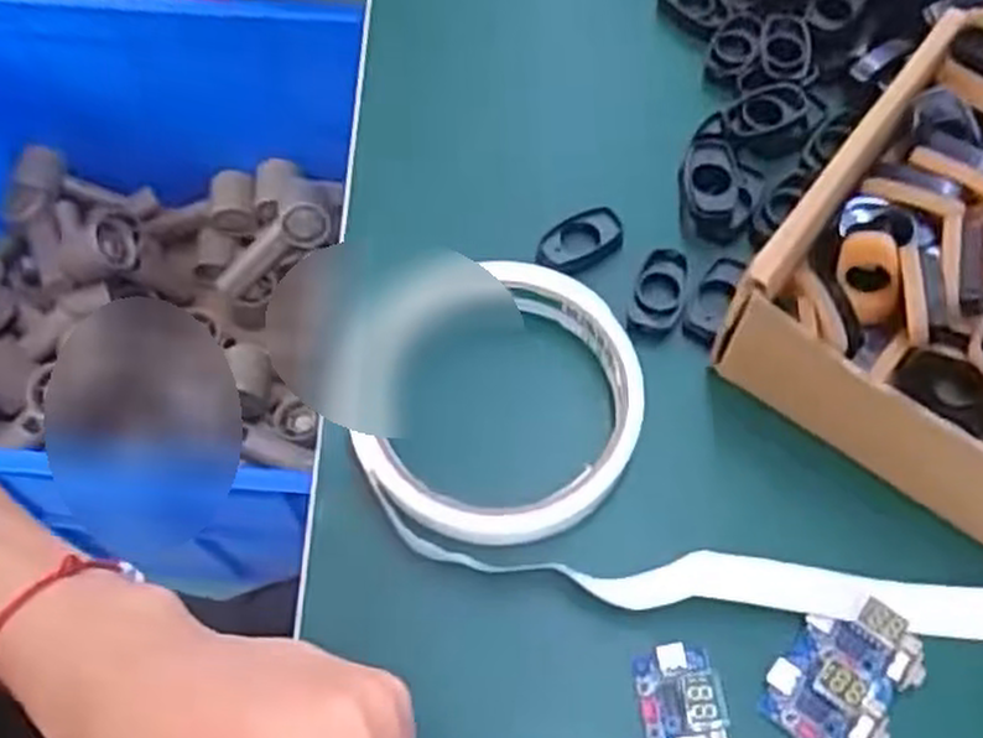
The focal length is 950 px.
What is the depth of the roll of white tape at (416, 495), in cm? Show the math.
Edges: (605, 300), (428, 530)
Real span ≈ 9.2 cm
Span in pixels = √((605 − 428)² + (530 − 300)²) = 290 px
Depth = focal length × real span ÷ span in pixels = 950 × 9.2 ÷ 290 = 30.1 cm
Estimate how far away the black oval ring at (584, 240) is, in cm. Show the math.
Edges: (538, 263), (620, 220)
Real span ≈ 3.3 cm
Span in pixels = √((620 − 538)² + (263 − 220)²) = 93 px
Depth = focal length × real span ÷ span in pixels = 950 × 3.3 ÷ 93 = 33.7 cm
